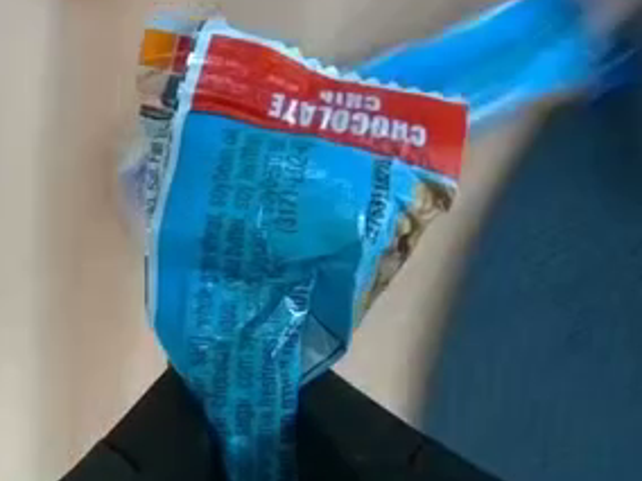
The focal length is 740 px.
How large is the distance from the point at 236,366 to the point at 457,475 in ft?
0.089

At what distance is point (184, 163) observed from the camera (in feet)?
0.293

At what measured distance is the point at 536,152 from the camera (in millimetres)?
220

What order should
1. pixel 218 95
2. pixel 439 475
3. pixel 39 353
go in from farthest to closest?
pixel 39 353 → pixel 218 95 → pixel 439 475

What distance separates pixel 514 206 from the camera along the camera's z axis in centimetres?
22.0

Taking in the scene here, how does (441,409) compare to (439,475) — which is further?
(441,409)

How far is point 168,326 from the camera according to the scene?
8.5cm

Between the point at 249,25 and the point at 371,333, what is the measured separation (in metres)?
0.096

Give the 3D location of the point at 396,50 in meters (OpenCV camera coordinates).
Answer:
(0.019, -0.049, 0.198)

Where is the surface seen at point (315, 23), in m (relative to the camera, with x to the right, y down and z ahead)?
(-0.002, -0.062, 0.217)

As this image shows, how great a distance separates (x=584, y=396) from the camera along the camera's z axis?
0.727ft

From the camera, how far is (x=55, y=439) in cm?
21.2

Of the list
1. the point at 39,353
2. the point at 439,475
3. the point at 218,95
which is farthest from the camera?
the point at 39,353

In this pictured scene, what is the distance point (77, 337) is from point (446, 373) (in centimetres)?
10.8

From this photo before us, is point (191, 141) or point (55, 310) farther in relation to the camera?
point (55, 310)

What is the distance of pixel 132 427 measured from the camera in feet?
0.244

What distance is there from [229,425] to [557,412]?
0.160 meters

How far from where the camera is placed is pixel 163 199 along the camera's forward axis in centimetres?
8.9

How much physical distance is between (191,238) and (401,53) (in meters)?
0.125

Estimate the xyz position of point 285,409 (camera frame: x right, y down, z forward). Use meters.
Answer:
(-0.004, 0.019, 0.085)

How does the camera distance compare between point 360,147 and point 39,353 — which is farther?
point 39,353

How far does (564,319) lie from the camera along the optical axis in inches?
8.70

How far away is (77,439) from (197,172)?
0.153 metres
